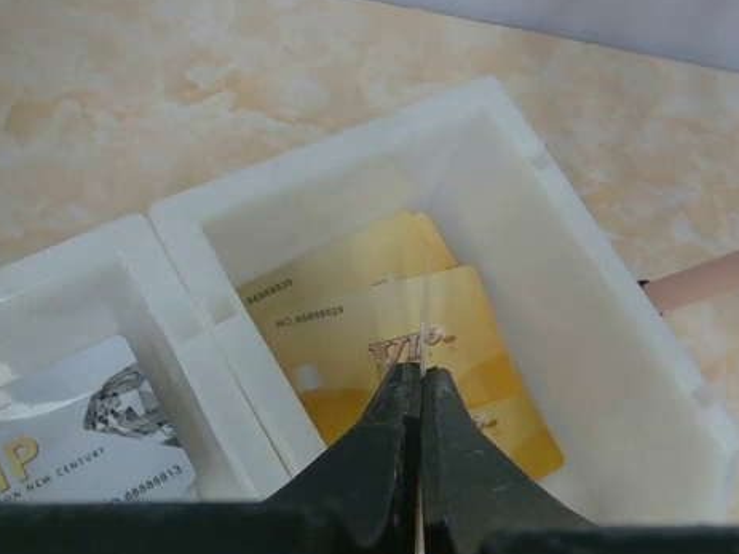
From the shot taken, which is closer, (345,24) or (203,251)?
(203,251)

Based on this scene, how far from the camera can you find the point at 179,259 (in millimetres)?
186

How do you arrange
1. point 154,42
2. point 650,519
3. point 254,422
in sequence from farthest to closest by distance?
point 154,42 → point 650,519 → point 254,422

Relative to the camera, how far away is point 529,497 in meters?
0.08

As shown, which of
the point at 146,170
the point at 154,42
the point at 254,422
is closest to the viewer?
the point at 254,422

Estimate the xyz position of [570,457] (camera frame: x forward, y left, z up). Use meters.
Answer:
(0.262, -0.079, -0.070)

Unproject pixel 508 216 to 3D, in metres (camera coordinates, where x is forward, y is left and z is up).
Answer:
(0.236, -0.048, 0.021)

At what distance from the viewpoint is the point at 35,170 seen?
27.1 cm

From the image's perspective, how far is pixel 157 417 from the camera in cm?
22.1

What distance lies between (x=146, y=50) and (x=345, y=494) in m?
0.27

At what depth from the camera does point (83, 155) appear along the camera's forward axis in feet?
0.91

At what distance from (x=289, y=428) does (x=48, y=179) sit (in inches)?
6.25

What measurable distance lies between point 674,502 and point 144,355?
18.3cm

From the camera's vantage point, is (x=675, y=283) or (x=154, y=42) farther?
(x=154, y=42)

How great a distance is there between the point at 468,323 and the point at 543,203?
0.197ft

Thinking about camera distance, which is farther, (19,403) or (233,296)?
(19,403)

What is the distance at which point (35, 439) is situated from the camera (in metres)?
0.21

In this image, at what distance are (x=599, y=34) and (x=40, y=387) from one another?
30.5 centimetres

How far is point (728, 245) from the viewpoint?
1.060ft

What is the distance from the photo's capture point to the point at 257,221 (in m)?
0.21

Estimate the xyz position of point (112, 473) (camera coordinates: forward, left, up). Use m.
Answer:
(0.212, 0.077, -0.060)

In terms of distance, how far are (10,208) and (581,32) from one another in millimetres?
278

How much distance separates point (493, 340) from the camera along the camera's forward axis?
25.8cm
